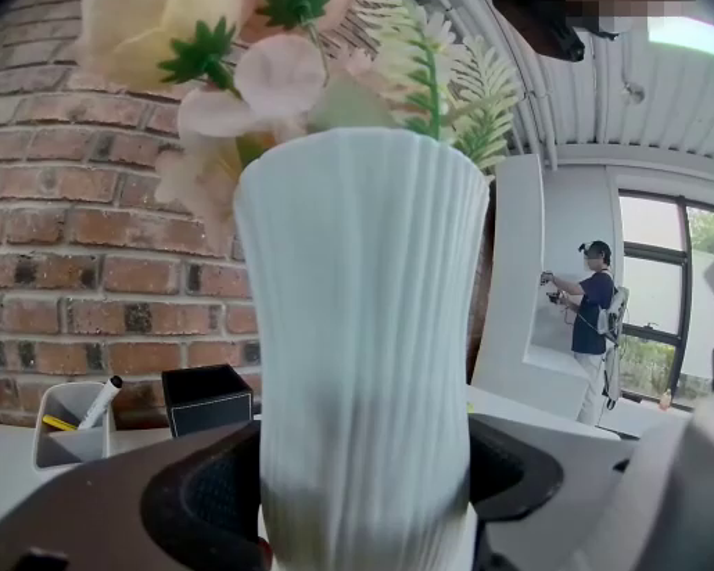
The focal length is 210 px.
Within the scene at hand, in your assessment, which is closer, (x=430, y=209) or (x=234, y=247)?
(x=430, y=209)

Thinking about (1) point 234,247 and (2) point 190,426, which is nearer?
(2) point 190,426

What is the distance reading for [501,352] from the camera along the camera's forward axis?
3.039 feet

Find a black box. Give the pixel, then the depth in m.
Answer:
[207,399], 0.155 m

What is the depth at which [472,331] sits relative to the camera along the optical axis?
106.1cm

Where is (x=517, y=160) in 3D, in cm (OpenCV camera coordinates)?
(90.2, -74.1, 95.1)

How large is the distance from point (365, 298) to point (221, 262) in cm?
31.4

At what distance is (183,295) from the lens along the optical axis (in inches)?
9.81

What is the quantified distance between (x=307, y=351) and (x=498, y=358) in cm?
120.9

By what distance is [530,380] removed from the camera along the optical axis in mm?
809

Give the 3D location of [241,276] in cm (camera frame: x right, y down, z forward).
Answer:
(-18.1, -1.7, 30.7)

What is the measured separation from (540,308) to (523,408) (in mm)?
1352

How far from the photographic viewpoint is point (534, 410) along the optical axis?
1.268 ft

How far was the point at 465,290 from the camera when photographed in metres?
0.063

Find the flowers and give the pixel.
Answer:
(255, 50)

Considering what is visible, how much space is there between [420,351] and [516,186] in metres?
1.367

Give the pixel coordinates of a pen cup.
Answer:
[75, 426]

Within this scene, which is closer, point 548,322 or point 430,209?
point 430,209

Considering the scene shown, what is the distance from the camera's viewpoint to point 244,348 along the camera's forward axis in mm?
311

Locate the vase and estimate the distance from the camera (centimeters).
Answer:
[359, 372], 5.1 centimeters

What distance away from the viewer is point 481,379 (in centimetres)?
96.5
